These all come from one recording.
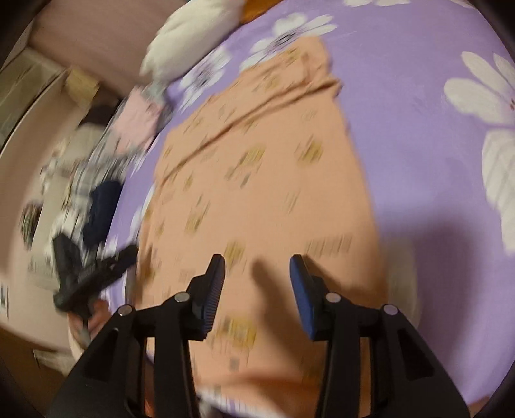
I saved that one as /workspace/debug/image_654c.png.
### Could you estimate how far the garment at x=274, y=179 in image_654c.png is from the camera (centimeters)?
17.0

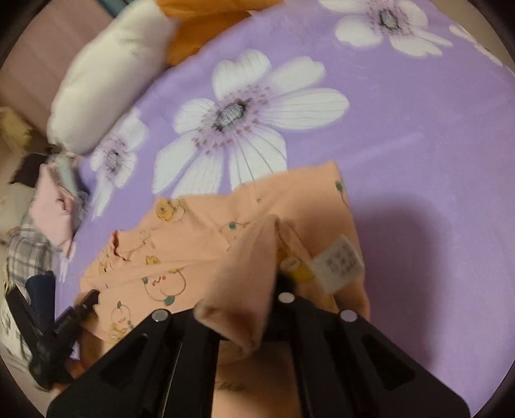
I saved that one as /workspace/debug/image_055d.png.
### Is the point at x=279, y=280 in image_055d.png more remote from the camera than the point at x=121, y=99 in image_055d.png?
no

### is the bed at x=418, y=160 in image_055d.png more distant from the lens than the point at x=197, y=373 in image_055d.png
yes

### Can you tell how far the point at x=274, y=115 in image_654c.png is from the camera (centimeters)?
20.8

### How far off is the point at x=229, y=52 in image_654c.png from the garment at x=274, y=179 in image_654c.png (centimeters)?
50.5

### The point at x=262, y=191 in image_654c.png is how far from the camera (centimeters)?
17.3

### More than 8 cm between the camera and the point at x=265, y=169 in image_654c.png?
yes

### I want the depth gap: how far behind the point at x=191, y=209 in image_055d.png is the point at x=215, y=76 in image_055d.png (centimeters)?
9.3

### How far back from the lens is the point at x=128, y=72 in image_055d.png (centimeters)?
22.1

